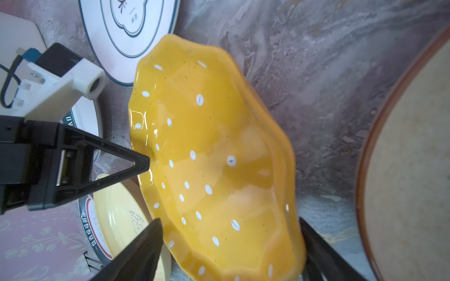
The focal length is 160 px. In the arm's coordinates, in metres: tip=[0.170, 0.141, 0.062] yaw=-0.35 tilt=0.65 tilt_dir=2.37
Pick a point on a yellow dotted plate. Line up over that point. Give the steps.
Yellow dotted plate: at (218, 184)
Spot straight below the gripper: (250, 197)
Gap right in the image ≈ -0.033 m
Gap up in the image ≈ -0.001 m
Image right, in the arm's axes = (cos(yaw), sin(yaw)) = (cos(-0.35), sin(-0.35)) = (0.939, -0.343)
Image up, in the arm's axes = (-sin(yaw), cos(yaw)) = (0.343, 0.939)
Move = gap right × image right + gap up × image up = -0.033 × (0.939, -0.343) + (-0.001) × (0.343, 0.939) = (-0.031, 0.010) m
New position = tip + move = (0.170, 0.141) + (-0.031, 0.010) = (0.139, 0.151) m
Distance to move = √((-0.031)² + 0.010²) = 0.033 m
Lined up before the move (within 0.02 m)? 0.033 ≥ 0.02, so no
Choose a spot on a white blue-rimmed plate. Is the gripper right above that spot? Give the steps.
White blue-rimmed plate: at (125, 25)
Spot straight below the gripper: (250, 197)
Gap right in the image ≈ -0.161 m
Gap up in the image ≈ 0.147 m
Image right, in the arm's axes = (cos(yaw), sin(yaw)) = (cos(-0.35), sin(-0.35)) = (0.939, -0.343)
Image up, in the arm's axes = (-sin(yaw), cos(yaw)) = (0.343, 0.939)
Move = gap right × image right + gap up × image up = -0.161 × (0.939, -0.343) + 0.147 × (0.343, 0.939) = (-0.101, 0.193) m
New position = tip + move = (0.170, 0.141) + (-0.101, 0.193) = (0.069, 0.334) m
Distance to move = √((-0.101)² + 0.193²) = 0.218 m
Lined up (within 0.02 m)? 0.218 ≥ 0.02, so no
